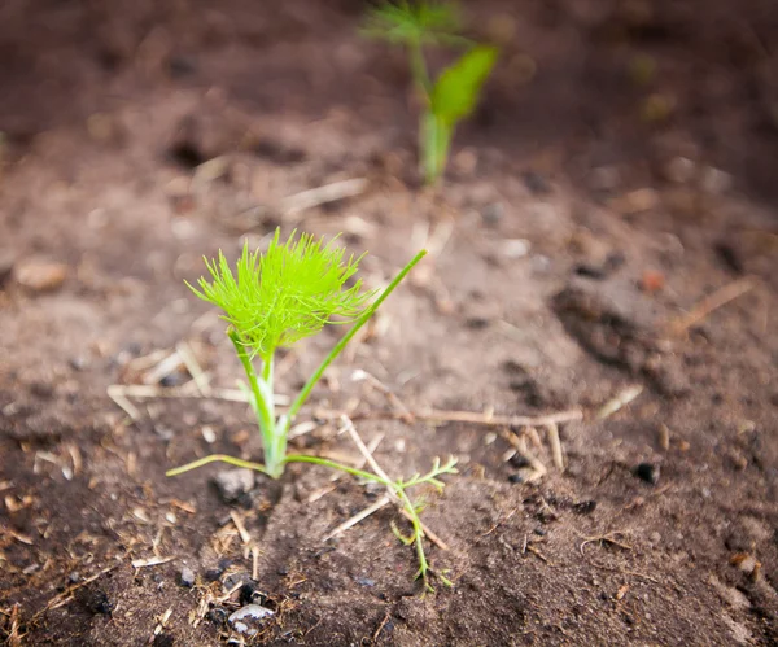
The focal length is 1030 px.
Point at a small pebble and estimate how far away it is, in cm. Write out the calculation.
Location: (40, 275)
Edge pixels: (14, 274), (66, 276)
Size in pixels = sqrt((66 - 14)**2 + (276 - 274)**2) = 52 px
Real size ~ 1.6 cm
Distance = focal length * real size / size in pixels = 1030 * 1.6 / 52 = 31.7 cm
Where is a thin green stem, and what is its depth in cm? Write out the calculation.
Location: (349, 337)
Edge pixels: (287, 423), (423, 249)
Size in pixels = sqrt((423 - 287)**2 + (423 - 249)**2) = 221 px
Real size ~ 5.4 cm
Distance = focal length * real size / size in pixels = 1030 * 5.4 / 221 = 25.2 cm
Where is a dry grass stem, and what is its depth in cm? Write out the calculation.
Location: (711, 304)
Edge pixels: (667, 331), (752, 278)
Size in pixels = sqrt((752 - 667)**2 + (331 - 278)**2) = 100 px
Real size ~ 3.2 cm
Distance = focal length * real size / size in pixels = 1030 * 3.2 / 100 = 33.0 cm
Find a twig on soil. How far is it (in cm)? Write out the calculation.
Location: (464, 416)
Edge pixels: (317, 414), (581, 419)
Size in pixels = sqrt((581 - 317)**2 + (419 - 414)**2) = 264 px
Real size ~ 7.3 cm
Distance = focal length * real size / size in pixels = 1030 * 7.3 / 264 = 28.5 cm
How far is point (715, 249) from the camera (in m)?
0.35
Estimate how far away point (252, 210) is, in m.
0.36
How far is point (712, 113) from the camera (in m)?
0.41
